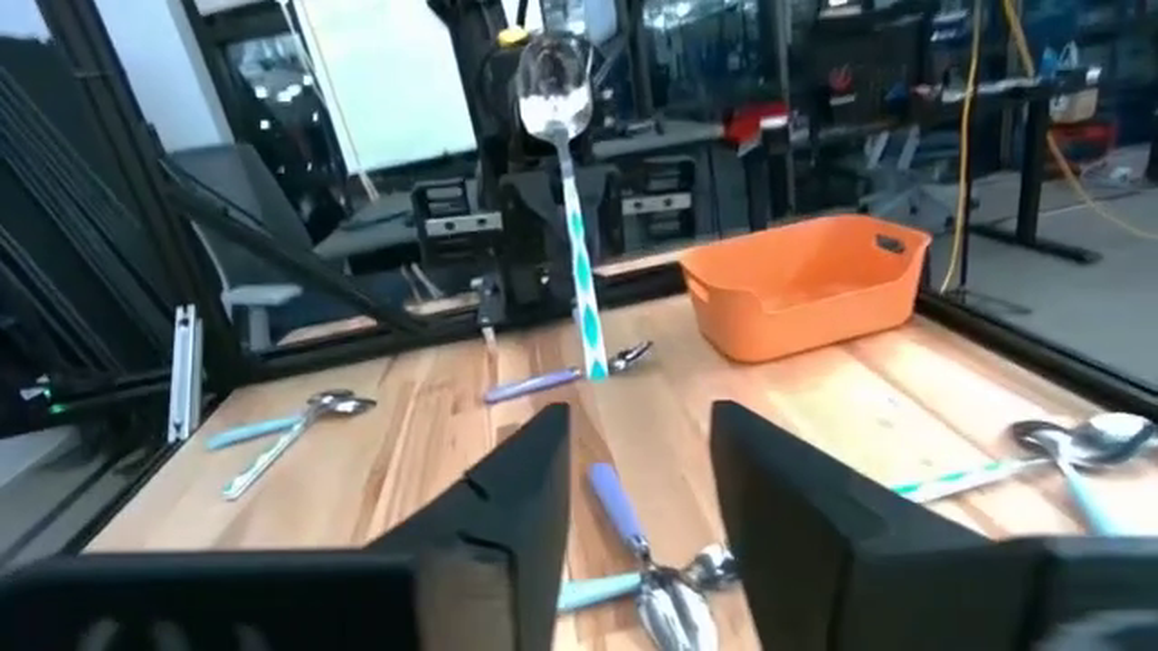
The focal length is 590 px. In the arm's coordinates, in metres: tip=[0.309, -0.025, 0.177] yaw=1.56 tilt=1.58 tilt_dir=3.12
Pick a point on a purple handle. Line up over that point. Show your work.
Purple handle: pixel (605, 480)
Going straight down, the gripper lands: below the image
Gap right in the image ≈ -0.029 m
Gap up in the image ≈ 0.241 m
Image right, in the arm's axes = (cos(yaw), sin(yaw)) = (cos(1.56), sin(1.56)) = (0.011, 1.000)
Image up, in the arm's axes = (-sin(yaw), cos(yaw)) = (-1.000, 0.011)
Move = gap right × image right + gap up × image up = -0.029 × (0.011, 1.000) + 0.241 × (-1.000, 0.011) = (-0.241, -0.026) m
New position = tip + move = (0.309, -0.025) + (-0.241, -0.026) = (0.068, -0.051) m
Length of the move = √((-0.241)² + (-0.026)²) = 0.242 m
Lined up before moving (within 0.02 m)? 0.242 ≥ 0.02, so no
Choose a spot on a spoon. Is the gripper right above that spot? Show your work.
Spoon: pixel (710, 575)
Going straight down, the gripper lands: below the image
Gap right in the image ≈ 0.024 m
Gap up in the image ≈ 0.151 m
Image right, in the arm's axes = (cos(yaw), sin(yaw)) = (cos(1.56), sin(1.56)) = (0.011, 1.000)
Image up, in the arm's axes = (-sin(yaw), cos(yaw)) = (-1.000, 0.011)
Move = gap right × image right + gap up × image up = 0.024 × (0.011, 1.000) + 0.151 × (-1.000, 0.011) = (-0.151, 0.026) m
New position = tip + move = (0.309, -0.025) + (-0.151, 0.026) = (0.158, 0.001) m
Length of the move = √((-0.151)² + 0.026²) = 0.153 m
Lined up (within 0.02 m)? 0.153 ≥ 0.02, so no
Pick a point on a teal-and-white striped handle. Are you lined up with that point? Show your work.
Teal-and-white striped handle: pixel (950, 485)
Going straight down, the gripper lands: below the image
Gap right in the image ≈ 0.172 m
Gap up in the image ≈ 0.188 m
Image right, in the arm's axes = (cos(yaw), sin(yaw)) = (cos(1.56), sin(1.56)) = (0.011, 1.000)
Image up, in the arm's axes = (-sin(yaw), cos(yaw)) = (-1.000, 0.011)
Move = gap right × image right + gap up × image up = 0.172 × (0.011, 1.000) + 0.188 × (-1.000, 0.011) = (-0.186, 0.174) m
New position = tip + move = (0.309, -0.025) + (-0.186, 0.174) = (0.123, 0.149) m
Length of the move = √((-0.186)² + 0.174²) = 0.255 m
Lined up (within 0.02 m)? 0.255 ≥ 0.02, so no
